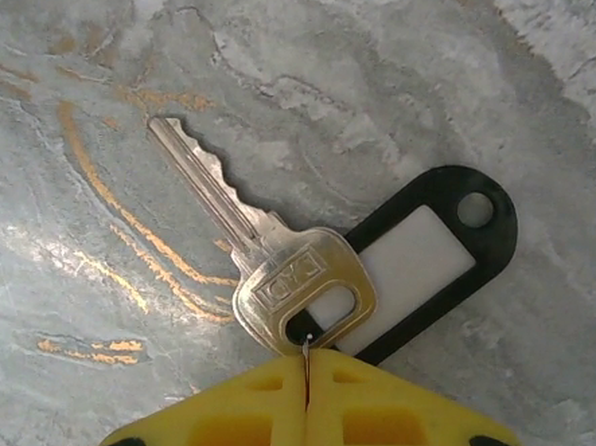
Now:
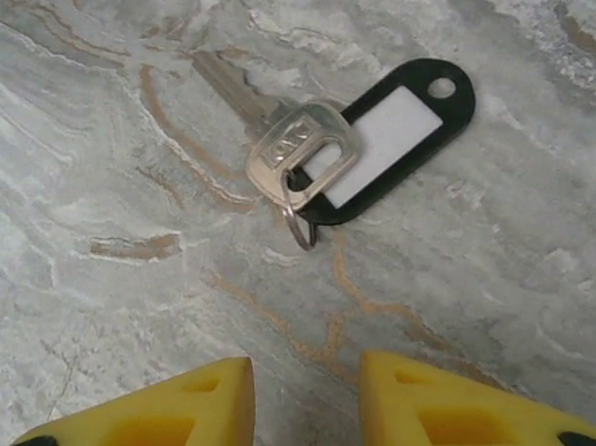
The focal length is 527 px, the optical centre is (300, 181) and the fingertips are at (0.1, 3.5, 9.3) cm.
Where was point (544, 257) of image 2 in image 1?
[552, 406]
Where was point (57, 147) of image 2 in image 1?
out of view
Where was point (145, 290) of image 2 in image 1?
[114, 396]
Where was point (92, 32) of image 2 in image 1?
out of view
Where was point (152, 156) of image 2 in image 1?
[96, 240]
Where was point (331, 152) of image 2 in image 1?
[341, 297]
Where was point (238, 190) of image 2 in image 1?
[214, 297]
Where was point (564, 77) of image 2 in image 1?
out of view
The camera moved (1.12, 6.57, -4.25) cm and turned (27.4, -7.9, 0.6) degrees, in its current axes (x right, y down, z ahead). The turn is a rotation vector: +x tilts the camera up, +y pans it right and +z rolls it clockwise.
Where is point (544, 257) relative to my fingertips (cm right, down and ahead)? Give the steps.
In image 1: (552, 406)
Lens distortion: small
Corrected for the turn = (552, 406) rotated by (-27.4, 7.9, -0.6) degrees = (809, 875)
Disparity in y = 875 − 257 = 618 px
Pixels from centre = 875 − 181 = 694 px
Depth = (focal length × move down − pixels from centre × move ahead) / disparity = (527 × 6.57 − 694 × (-4.25)) / 618 = (3462.39 − (-2949.5)) / 618 = 6411.89 / 618 = 10.4 cm
Right of the camera = (x − centre x) × depth / focal length = (544 − 300) × 10.4 / 527 = 4.8 cm
Down from the camera = (y − centre y) × depth / focal length = (257 − 181) × 10.4 / 527 = 1.5 cm
From the fingertips = (right, down, depth) − fingertips = (4.8, 1.5, 10.4) − (0.1, 3.5, 9.3) = (4.7, -2.0, 1.1) cm
Would the fingertips close on that exact spot? no
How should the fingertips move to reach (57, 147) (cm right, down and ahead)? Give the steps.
In image 1: out of view, so can't triangulate
Depth by eye ≈ 14.2 cm
Right of the camera = (x − centre x) × depth / focal length = (57 − 300) × 14.2 / 527 = -6.5 cm
Down from the camera = (y − centre y) × depth / focal length = (147 − 181) × 14.2 / 527 = -0.9 cm
From the fingertips = (right, down, depth) − fingertips = (-6.5, -0.9, 14.2) − (0.1, 3.5, 9.3) = (-6.6, -4.4, 4.9) cm
Would the fingertips close on that exact spot? no
